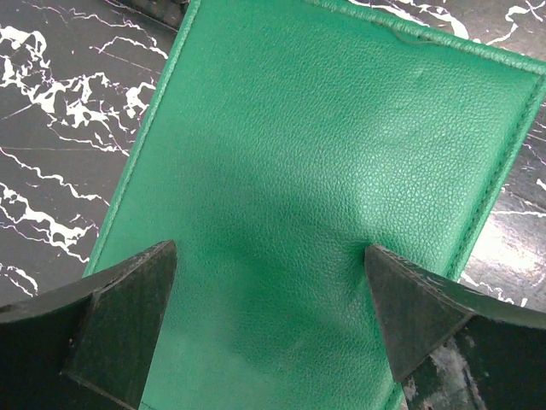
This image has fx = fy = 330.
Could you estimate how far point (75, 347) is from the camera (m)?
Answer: 0.075 m
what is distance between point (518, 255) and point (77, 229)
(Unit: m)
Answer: 0.333 m
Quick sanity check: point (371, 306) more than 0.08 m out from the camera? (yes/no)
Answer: yes
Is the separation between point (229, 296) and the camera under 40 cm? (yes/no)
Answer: yes
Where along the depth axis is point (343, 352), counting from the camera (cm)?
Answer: 15.2 cm
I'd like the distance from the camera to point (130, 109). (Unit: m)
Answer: 0.271 m
